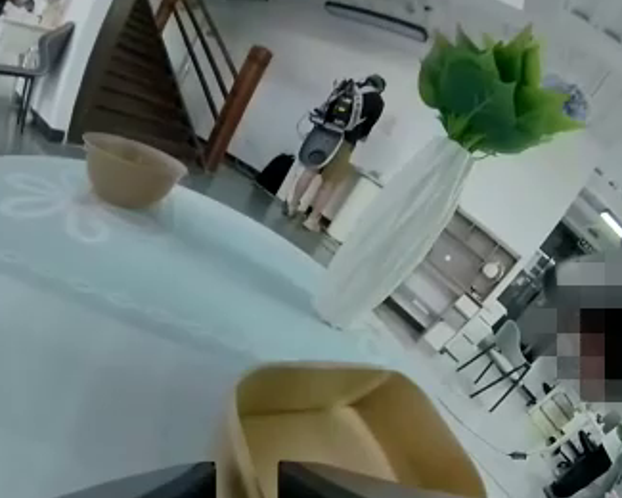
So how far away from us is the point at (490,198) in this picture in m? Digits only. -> 2.92
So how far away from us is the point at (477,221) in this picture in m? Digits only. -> 2.93
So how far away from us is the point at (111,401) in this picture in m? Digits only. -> 0.10
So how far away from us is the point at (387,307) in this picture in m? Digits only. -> 3.17
